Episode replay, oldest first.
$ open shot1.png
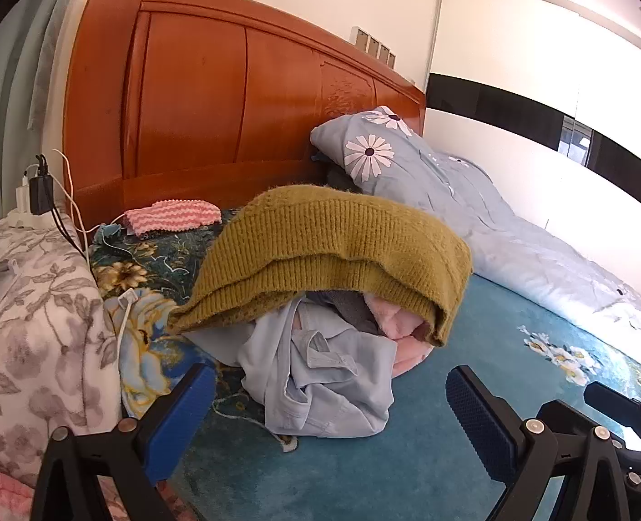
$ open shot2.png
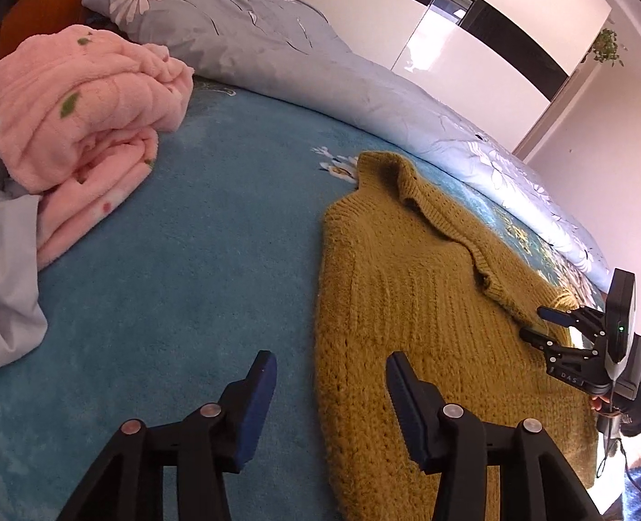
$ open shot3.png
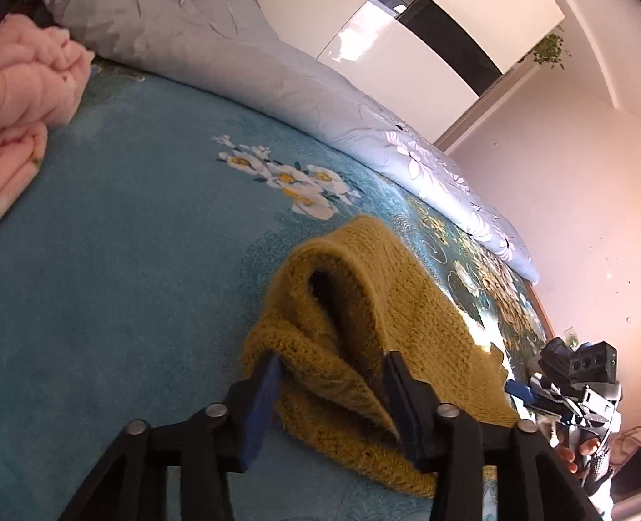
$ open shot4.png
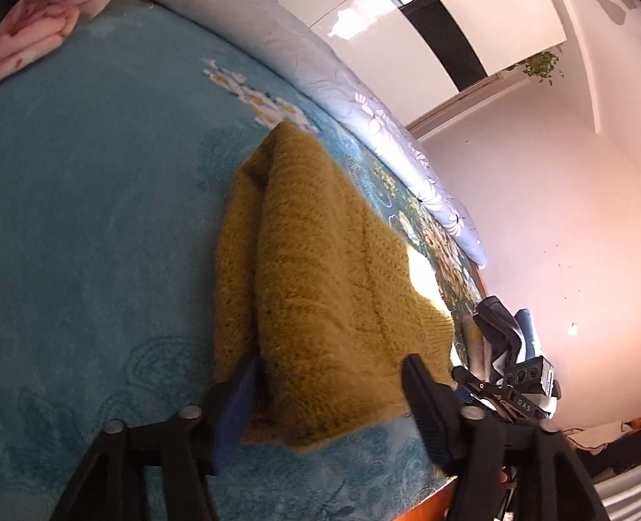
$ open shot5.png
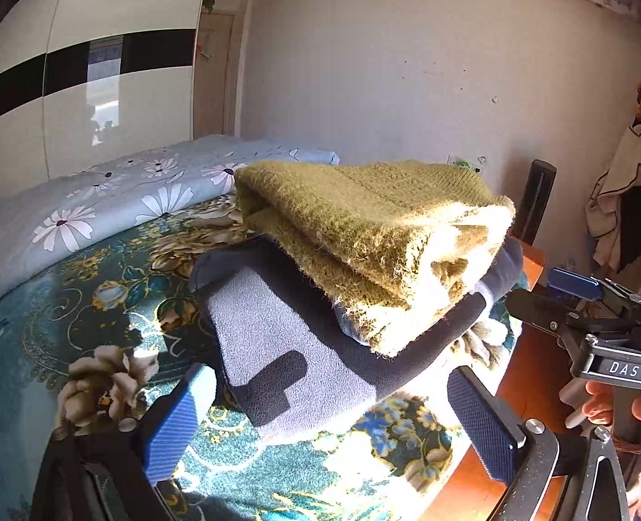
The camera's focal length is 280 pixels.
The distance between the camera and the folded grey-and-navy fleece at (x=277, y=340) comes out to 18 centimetres.
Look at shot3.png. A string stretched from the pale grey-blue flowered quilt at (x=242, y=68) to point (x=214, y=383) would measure 52 centimetres.
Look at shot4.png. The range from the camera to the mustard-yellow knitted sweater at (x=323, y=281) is 15 centimetres.
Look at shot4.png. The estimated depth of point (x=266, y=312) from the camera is 13 centimetres.
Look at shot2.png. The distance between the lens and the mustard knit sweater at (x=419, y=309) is 22 centimetres.
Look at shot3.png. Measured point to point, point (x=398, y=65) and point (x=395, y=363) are 195 centimetres apart.
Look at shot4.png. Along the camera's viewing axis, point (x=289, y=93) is 47 centimetres out.
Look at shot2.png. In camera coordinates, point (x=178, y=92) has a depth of 21 centimetres.
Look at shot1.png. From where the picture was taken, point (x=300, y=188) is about 30 centimetres away.
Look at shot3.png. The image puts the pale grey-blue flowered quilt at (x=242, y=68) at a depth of 42 centimetres.
